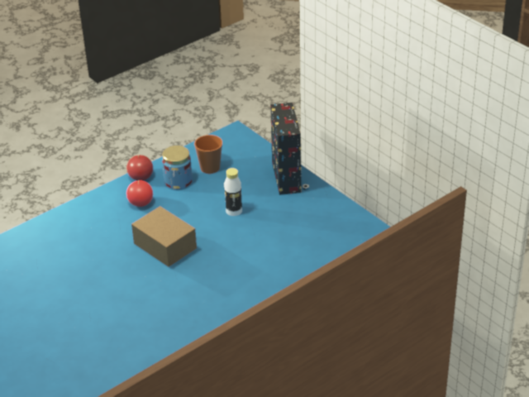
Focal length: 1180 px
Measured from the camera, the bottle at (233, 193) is 3.11 meters away.
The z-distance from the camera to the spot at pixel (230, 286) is 2.94 meters.
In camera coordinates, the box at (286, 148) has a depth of 3.13 meters.
